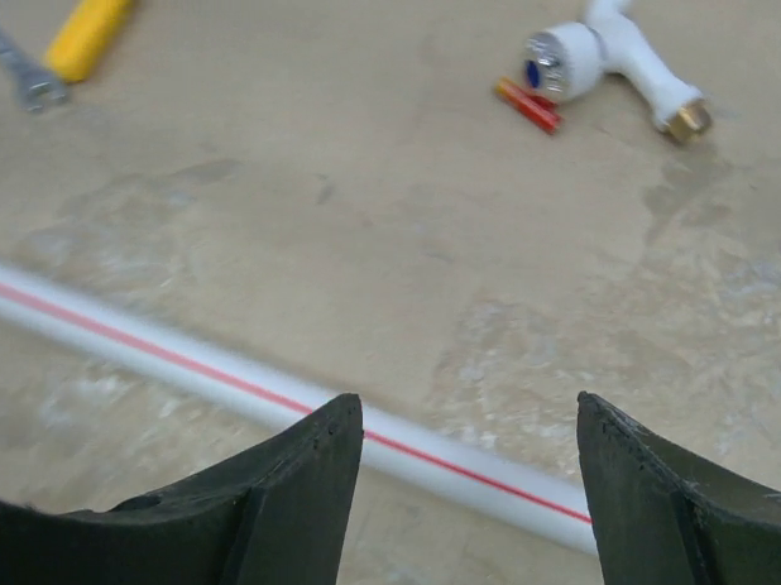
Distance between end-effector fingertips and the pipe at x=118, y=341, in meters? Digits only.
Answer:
0.180
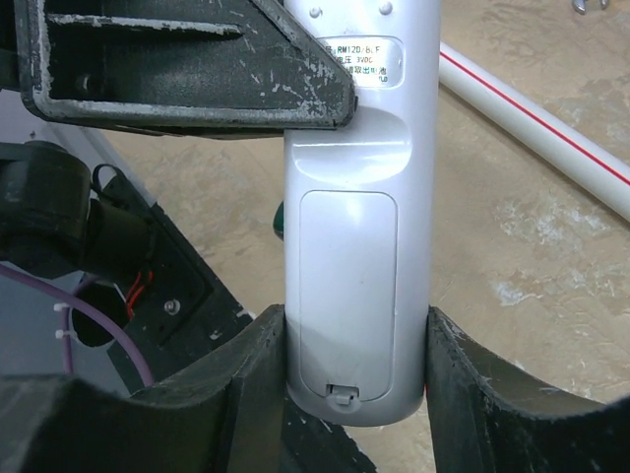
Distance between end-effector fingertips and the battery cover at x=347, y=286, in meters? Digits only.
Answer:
0.032
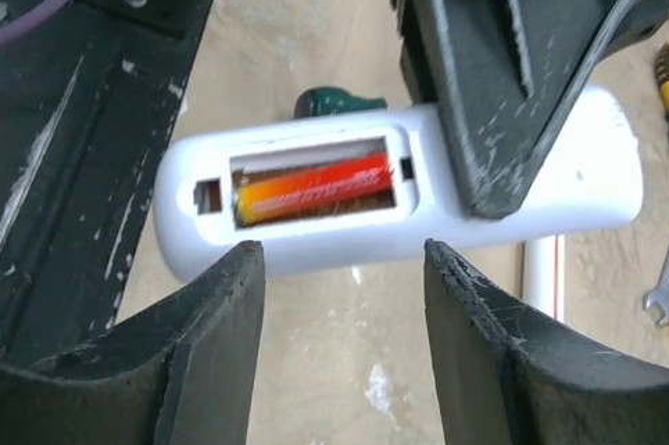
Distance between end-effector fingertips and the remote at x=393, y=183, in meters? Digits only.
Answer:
0.028
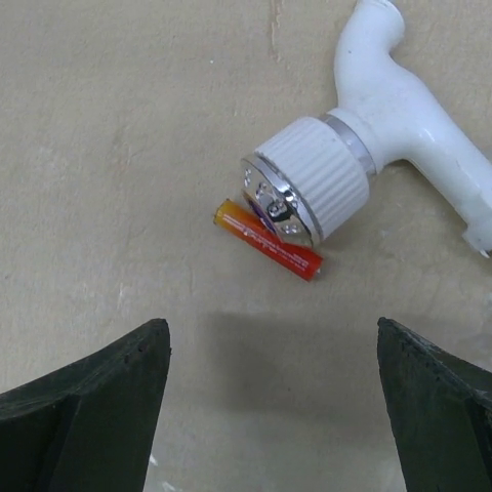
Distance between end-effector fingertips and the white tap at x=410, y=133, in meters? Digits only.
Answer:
0.079
